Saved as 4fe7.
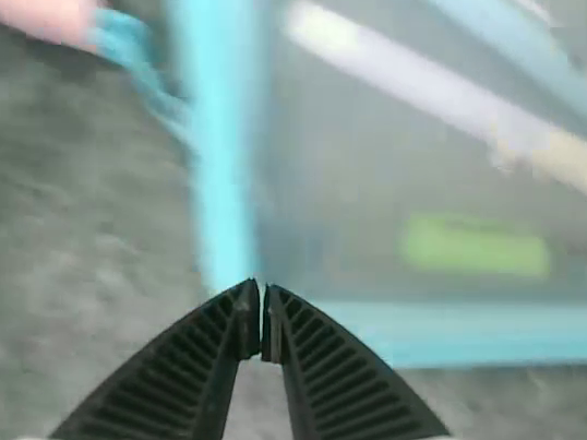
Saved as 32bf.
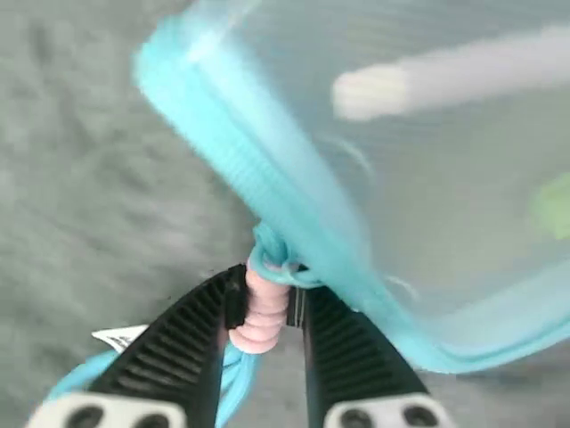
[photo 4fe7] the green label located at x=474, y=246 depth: 153 mm.
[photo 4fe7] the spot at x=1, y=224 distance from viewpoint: 150 mm.
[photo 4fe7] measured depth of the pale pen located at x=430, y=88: 142 mm.
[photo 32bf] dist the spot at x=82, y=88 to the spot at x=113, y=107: 9 mm.
